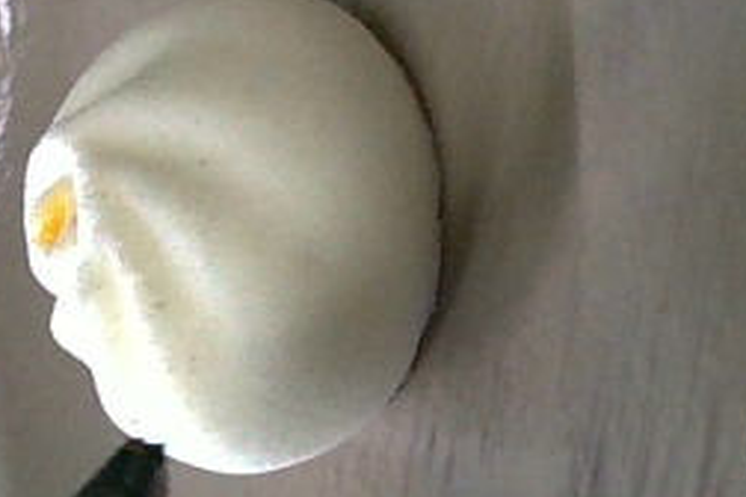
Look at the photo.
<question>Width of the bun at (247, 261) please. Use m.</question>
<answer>0.045 meters</answer>
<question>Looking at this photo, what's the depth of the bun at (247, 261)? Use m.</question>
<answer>0.121 meters</answer>
